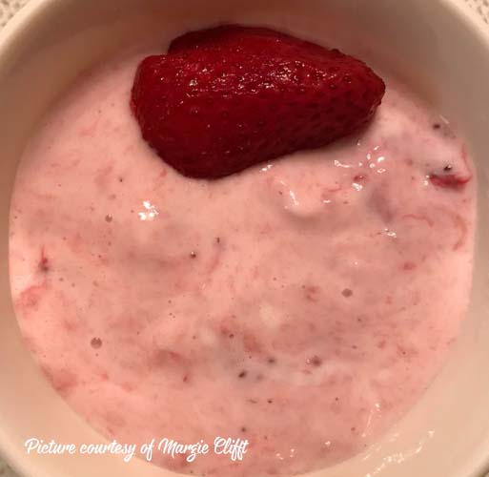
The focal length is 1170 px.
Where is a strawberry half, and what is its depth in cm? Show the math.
Position in the image: (248, 99)
Endpoints: (132, 107), (383, 88)
Size in pixels = √((383 − 132)² + (107 − 88)²) = 252 px
Real size ≈ 4.2 cm
Distance from the camera = focal length × real size / size in pixels = 1170 × 4.2 / 252 = 19.5 cm
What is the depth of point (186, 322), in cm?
19.8
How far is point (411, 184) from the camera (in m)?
0.203
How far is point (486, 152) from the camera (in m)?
0.198
